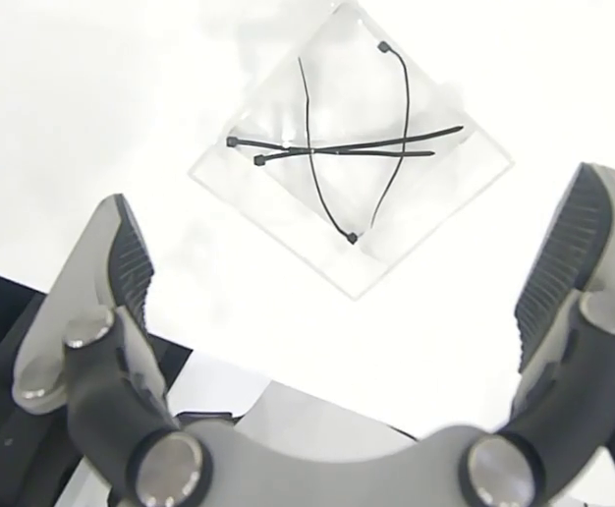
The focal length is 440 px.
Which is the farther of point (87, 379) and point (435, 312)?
point (435, 312)

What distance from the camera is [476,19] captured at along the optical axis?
16.8 cm

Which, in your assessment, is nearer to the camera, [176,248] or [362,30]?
[362,30]

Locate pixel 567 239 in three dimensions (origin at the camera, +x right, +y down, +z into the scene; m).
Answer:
(0.057, -0.003, 0.092)

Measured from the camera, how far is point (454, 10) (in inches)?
6.57

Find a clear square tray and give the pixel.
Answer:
[447,188]

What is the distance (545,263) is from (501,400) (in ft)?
0.74

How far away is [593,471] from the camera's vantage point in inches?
12.50

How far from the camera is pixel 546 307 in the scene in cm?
8.9

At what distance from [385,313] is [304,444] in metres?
1.21

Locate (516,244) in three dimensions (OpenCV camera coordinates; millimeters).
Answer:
(112, -6, 229)

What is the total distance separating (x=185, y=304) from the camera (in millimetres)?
270

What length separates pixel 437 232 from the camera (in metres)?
0.23

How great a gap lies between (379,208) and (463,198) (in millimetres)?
43

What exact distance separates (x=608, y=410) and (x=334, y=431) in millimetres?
1347

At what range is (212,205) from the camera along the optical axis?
9.16 inches

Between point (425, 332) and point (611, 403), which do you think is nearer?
point (611, 403)

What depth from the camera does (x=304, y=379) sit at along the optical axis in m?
0.30
